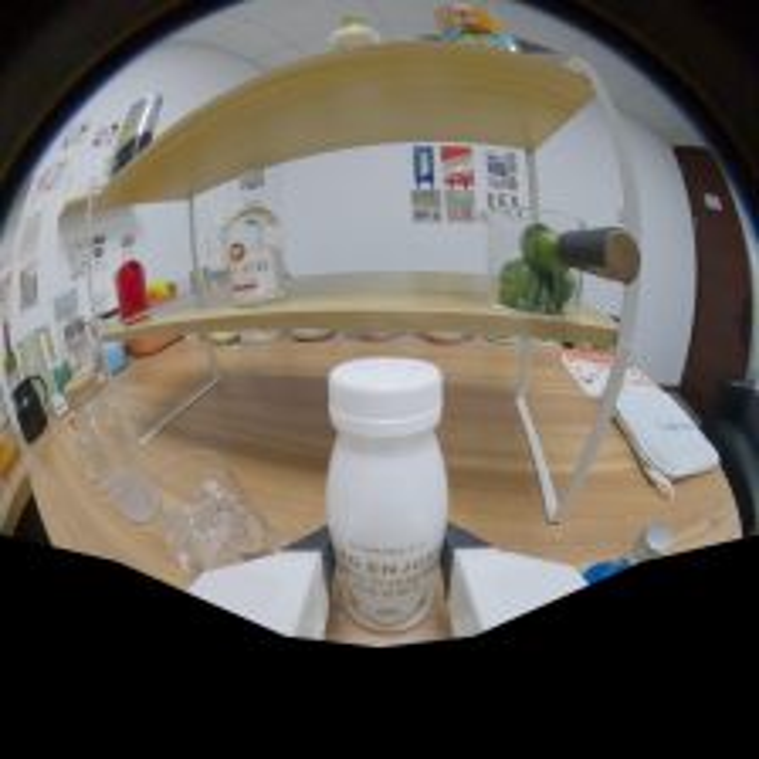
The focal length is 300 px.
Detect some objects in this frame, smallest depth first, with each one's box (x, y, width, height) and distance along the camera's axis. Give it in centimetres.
black cylinder with wooden end: [556, 227, 84, 58], 6.9 cm
green fruit jar: [498, 210, 85, 105], 12.4 cm
clear glass bowl: [481, 207, 105, 108], 12.5 cm
clear drinking glass: [156, 451, 122, 125], 14.1 cm
clear glass bottle: [224, 169, 61, 139], 15.9 cm

